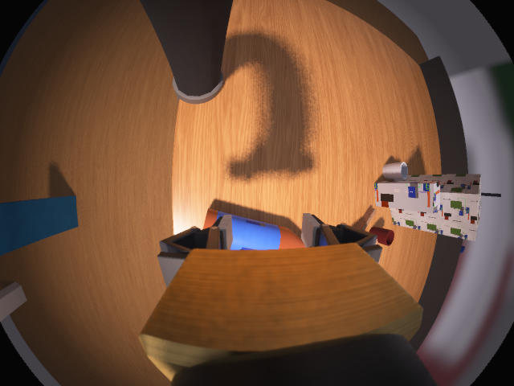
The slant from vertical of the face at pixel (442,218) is 0°.
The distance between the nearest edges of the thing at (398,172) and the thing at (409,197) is 0.4 inches.
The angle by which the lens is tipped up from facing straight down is 14°.
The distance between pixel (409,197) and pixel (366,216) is 4.4 inches.
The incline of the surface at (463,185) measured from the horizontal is 90°.
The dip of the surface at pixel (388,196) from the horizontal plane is 90°.
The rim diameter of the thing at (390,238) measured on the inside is 1.3 inches.
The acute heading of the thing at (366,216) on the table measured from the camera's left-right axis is 44°.
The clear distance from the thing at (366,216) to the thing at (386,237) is 1.5 inches.
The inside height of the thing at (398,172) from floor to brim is 2.3 inches.
